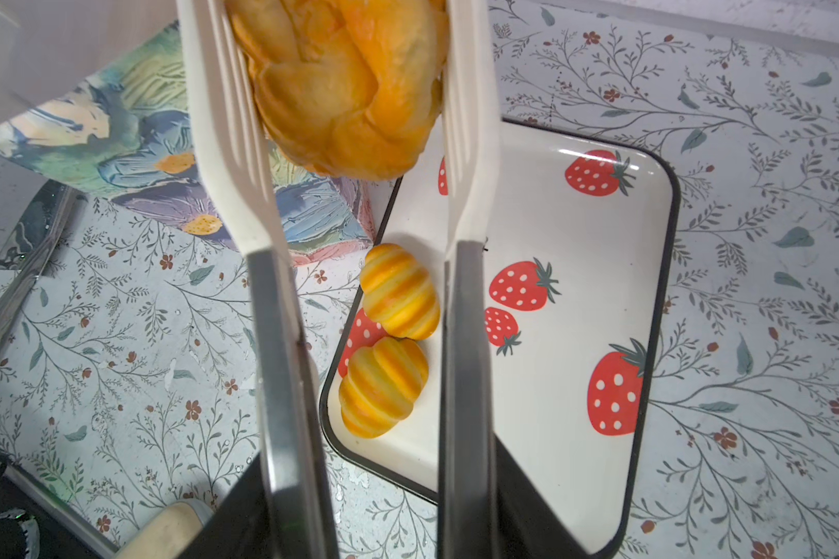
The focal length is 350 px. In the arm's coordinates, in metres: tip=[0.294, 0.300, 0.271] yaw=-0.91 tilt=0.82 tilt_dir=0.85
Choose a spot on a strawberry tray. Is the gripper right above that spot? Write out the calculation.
Strawberry tray: pixel (605, 277)
Going straight down, the gripper lands at: (433, 393)
Offset right in the picture ≈ 0.168 m
Offset up in the picture ≈ 0.099 m
Picture right, in the arm's axes = (cos(yaw), sin(yaw)) = (cos(-0.91), sin(-0.91)) = (0.614, -0.790)
Picture up, in the arm's axes = (-sin(yaw), cos(yaw)) = (0.790, 0.614)
Move = offset right × picture right + offset up × picture up = 0.168 × (0.614, -0.790) + 0.099 × (0.790, 0.614) = (0.181, -0.072) m
New position = tip + move = (0.294, 0.300) + (0.181, -0.072) = (0.475, 0.228) m
Distance to move = √(0.181² + (-0.072)²) = 0.195 m
Lined up (within 0.02 m)? 0.195 ≥ 0.02, so no
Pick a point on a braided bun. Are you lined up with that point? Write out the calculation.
Braided bun: pixel (343, 68)
Going straight down, the gripper lands at: (433, 393)
Offset right in the picture ≈ -0.005 m
Offset up in the picture ≈ 0.094 m
Picture right, in the arm's axes = (cos(yaw), sin(yaw)) = (cos(-0.91), sin(-0.91)) = (0.614, -0.790)
Picture up, in the arm's axes = (-sin(yaw), cos(yaw)) = (0.790, 0.614)
Move = offset right × picture right + offset up × picture up = -0.005 × (0.614, -0.790) + 0.094 × (0.790, 0.614) = (0.071, 0.062) m
New position = tip + move = (0.294, 0.300) + (0.071, 0.062) = (0.365, 0.362) m
Distance to move = √(0.071² + 0.062²) = 0.094 m
Lined up (within 0.02 m)? 0.094 ≥ 0.02, so no
